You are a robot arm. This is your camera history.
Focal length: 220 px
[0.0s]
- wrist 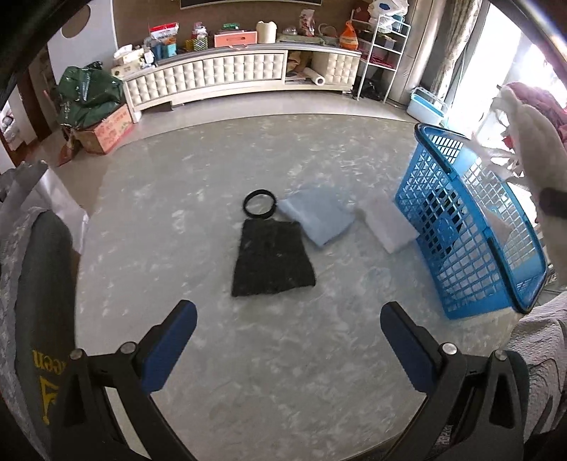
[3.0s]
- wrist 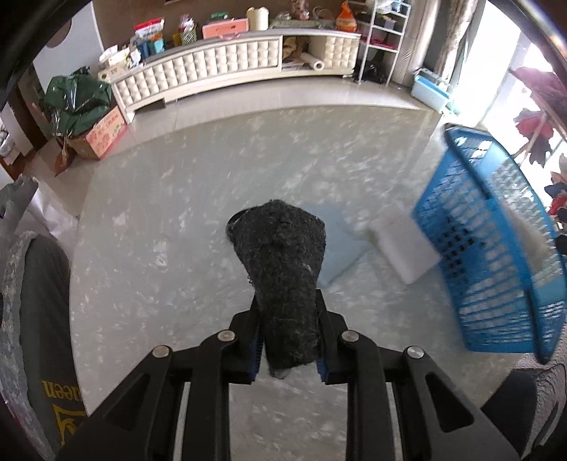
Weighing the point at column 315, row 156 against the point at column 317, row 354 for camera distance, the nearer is the point at column 317, row 354.
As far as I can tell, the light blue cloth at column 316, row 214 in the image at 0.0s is 0.27 m from the camera.
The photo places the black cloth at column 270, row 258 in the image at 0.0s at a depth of 0.24 m.
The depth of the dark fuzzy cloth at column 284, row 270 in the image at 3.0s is 0.10 m.
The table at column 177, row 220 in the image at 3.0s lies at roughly 0.24 m from the camera.
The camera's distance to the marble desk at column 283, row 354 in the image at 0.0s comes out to 0.20 m.
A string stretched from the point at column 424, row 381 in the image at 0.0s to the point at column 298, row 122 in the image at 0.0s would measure 0.45 m.
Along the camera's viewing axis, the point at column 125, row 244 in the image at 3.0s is 0.22 m out.
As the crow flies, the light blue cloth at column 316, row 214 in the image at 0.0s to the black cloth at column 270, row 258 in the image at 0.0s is 0.09 m.
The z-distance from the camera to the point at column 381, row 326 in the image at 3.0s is 0.19 m.
